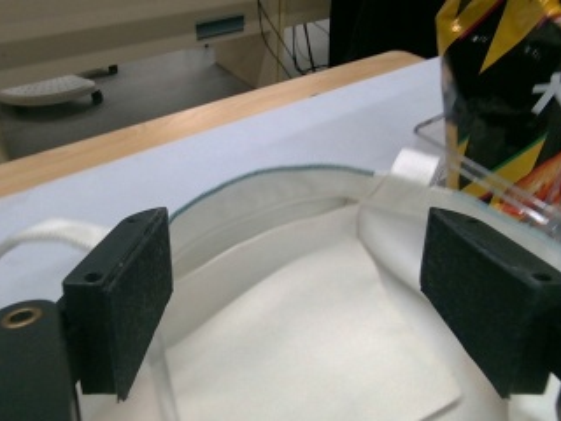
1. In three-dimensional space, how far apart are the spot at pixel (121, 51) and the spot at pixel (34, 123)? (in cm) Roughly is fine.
Roughly 61 centimeters
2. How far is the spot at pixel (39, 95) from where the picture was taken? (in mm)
Roughly 1548 millimeters
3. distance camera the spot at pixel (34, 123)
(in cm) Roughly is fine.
Roughly 157 centimeters
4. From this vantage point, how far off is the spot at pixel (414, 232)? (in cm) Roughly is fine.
Roughly 25 centimeters
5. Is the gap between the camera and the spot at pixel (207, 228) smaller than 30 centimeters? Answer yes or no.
Yes
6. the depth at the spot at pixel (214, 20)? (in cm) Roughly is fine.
Roughly 142 centimeters
